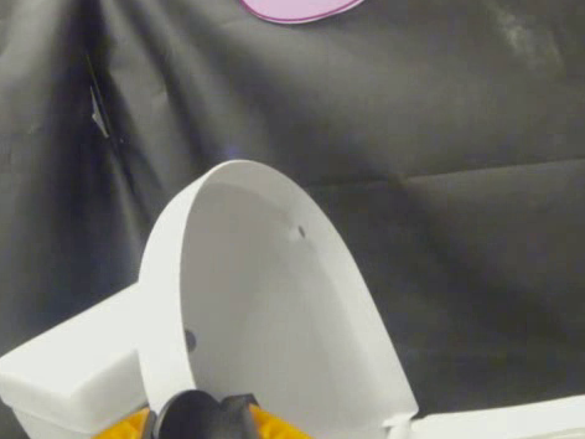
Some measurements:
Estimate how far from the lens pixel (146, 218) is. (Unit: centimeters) 64.9 cm
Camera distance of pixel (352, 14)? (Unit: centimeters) 60.6 cm
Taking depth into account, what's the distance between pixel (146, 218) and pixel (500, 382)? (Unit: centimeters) 71.9 cm
